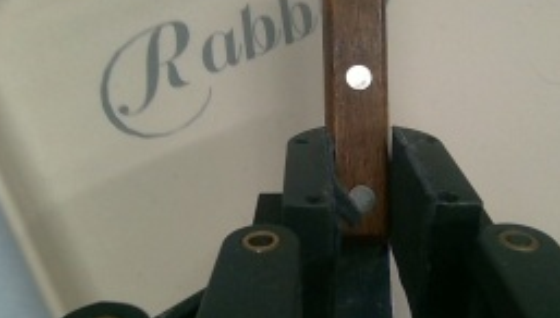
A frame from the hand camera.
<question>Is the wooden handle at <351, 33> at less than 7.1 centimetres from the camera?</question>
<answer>No.</answer>
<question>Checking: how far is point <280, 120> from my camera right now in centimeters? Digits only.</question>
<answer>13.7</answer>
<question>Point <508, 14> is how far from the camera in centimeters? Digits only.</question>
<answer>16.5</answer>
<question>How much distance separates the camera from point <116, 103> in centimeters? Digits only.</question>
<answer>13.0</answer>
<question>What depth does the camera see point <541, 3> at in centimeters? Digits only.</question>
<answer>16.9</answer>
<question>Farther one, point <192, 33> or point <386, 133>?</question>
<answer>point <192, 33></answer>
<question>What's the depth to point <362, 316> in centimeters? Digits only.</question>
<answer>8.9</answer>
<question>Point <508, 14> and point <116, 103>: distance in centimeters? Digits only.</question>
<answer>13.6</answer>
